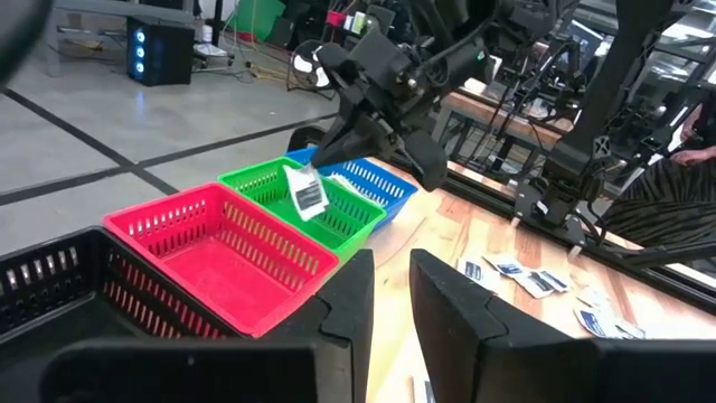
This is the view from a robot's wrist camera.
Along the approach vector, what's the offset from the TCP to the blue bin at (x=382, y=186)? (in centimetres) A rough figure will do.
Estimated 40 centimetres.

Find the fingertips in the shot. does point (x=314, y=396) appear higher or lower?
Point (x=314, y=396) is lower in the shot.

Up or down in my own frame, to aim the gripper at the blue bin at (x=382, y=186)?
It's down in the gripper's frame.

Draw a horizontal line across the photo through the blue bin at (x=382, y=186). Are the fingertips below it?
Yes.

